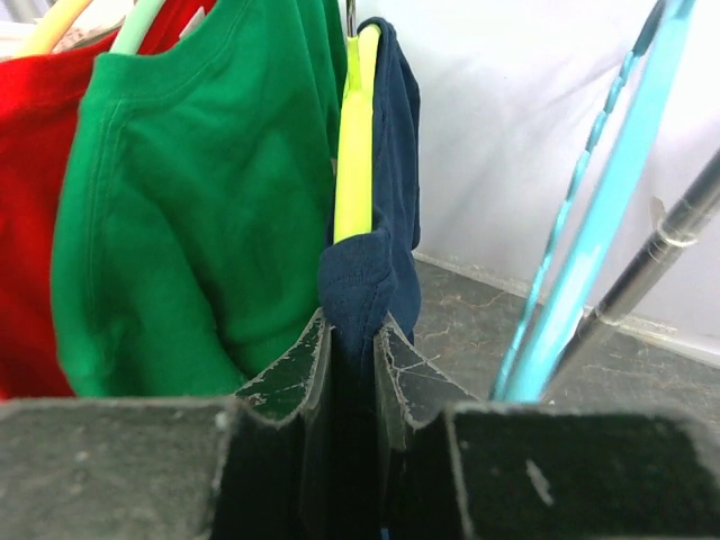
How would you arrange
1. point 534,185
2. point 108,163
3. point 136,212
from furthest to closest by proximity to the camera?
point 534,185, point 136,212, point 108,163

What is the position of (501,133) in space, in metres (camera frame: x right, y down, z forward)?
(0.162, -0.158, 0.500)

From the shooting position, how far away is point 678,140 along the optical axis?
17.09 inches

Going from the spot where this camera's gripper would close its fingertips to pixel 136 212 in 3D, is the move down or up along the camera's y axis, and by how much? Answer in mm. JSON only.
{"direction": "up", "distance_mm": 48}

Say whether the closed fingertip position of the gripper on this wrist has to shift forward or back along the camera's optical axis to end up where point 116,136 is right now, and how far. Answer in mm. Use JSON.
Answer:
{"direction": "forward", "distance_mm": 56}

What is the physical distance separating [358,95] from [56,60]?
0.146 meters

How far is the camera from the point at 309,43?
15.22 inches

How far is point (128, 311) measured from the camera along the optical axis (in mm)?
236

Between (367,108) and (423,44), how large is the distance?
35.7cm

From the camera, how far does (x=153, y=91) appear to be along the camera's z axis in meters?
0.224

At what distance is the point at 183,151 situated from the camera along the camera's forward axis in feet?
0.828

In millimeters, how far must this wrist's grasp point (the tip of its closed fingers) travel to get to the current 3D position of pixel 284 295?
256

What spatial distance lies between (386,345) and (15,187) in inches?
7.57

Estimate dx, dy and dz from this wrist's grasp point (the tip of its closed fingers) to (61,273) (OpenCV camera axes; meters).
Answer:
(-0.137, -0.016, 0.053)

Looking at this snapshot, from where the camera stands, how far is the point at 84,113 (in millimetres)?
199

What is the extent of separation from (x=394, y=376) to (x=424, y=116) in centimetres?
48.4

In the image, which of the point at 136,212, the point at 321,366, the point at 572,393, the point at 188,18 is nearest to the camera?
the point at 321,366

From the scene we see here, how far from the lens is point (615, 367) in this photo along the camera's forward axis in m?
0.610

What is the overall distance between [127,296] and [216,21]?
178 millimetres

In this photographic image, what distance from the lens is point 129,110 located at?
0.209 metres

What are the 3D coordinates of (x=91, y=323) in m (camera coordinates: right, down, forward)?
(-0.131, 0.025, 0.213)

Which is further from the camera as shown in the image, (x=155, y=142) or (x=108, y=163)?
(x=155, y=142)

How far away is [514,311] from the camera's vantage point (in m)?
0.658

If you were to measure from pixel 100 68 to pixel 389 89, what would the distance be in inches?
5.50

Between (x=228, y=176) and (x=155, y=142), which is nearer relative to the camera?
(x=155, y=142)

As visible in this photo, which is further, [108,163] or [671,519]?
[108,163]

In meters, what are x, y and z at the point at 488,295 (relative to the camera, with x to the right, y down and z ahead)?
(0.198, 0.036, 0.673)
